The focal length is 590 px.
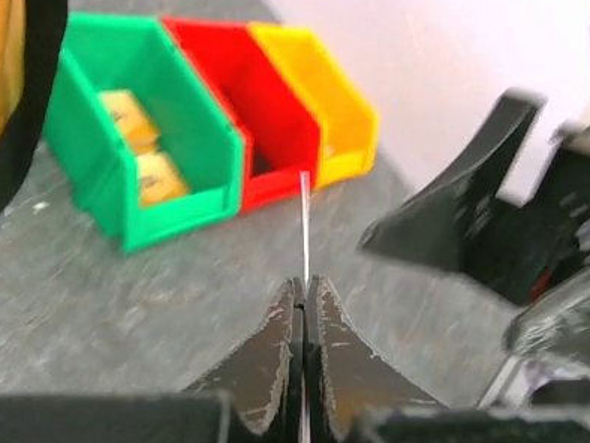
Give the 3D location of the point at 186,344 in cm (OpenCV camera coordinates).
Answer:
(-8.0, 9.2, 43.8)

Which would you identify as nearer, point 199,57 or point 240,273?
point 240,273

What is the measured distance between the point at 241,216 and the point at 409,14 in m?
0.407

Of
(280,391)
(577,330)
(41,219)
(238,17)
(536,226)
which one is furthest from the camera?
(238,17)

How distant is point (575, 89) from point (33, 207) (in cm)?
60.7

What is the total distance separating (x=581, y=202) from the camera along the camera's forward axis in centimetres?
27.9

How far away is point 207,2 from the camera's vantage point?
29.84 inches

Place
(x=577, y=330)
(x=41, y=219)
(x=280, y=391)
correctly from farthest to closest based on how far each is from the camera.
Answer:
(x=41, y=219), (x=577, y=330), (x=280, y=391)

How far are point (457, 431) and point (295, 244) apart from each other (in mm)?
550

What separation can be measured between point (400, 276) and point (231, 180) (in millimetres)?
260

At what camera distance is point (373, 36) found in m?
0.815

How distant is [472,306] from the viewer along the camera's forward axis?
0.723 meters

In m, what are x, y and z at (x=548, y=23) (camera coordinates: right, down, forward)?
(0.304, -0.238, 0.690)

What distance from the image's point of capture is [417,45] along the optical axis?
0.784 metres

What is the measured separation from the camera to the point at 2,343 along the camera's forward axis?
14.12 inches

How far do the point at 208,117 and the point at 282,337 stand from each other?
41.0 centimetres

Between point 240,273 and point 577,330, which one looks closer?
point 577,330

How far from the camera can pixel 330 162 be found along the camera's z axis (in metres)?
0.619

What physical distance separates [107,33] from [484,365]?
0.518 m

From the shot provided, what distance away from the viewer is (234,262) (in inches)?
20.29

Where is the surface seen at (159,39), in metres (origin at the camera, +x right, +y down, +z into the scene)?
(-0.116, -0.157, 0.507)

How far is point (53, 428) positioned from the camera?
3.3 centimetres

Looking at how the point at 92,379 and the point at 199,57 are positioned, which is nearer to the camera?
the point at 92,379
